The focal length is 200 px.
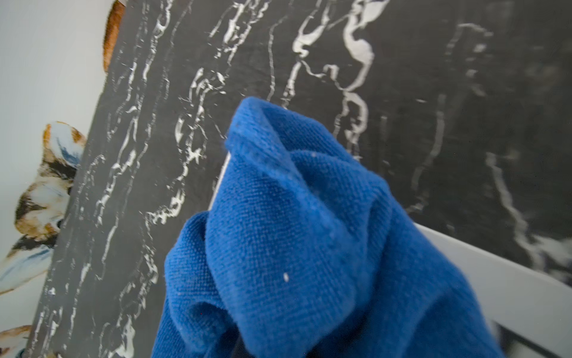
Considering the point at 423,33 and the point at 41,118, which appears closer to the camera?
the point at 423,33

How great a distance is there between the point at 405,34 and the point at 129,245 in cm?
27.8

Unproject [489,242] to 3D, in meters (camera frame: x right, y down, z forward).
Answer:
(0.093, 0.025, 0.088)

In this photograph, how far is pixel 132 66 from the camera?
23.7 cm

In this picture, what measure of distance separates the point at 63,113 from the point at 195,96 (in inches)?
11.87

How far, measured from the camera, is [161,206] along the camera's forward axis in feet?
0.617

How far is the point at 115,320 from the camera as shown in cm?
20.2

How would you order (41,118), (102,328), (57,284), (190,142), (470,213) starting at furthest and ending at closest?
(41,118) > (57,284) > (102,328) > (190,142) > (470,213)

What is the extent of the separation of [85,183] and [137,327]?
18.7 cm

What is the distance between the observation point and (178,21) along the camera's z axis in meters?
0.205

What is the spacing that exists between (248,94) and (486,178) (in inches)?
5.78

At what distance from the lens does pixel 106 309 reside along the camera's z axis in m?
0.210

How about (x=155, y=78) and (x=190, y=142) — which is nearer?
(x=190, y=142)

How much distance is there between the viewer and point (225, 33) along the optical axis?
0.568 ft

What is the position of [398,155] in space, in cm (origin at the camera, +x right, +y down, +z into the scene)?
(6.4, -1.3, 10.6)

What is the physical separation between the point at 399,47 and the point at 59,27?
438mm

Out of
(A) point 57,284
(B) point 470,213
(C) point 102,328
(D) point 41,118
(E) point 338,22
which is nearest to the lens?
(B) point 470,213

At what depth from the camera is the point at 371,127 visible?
113 mm

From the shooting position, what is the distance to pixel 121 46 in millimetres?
253

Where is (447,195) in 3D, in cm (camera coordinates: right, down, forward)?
(8.1, 0.7, 9.6)

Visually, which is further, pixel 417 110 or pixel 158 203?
pixel 158 203

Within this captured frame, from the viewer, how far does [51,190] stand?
329mm

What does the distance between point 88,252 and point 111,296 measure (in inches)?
2.78
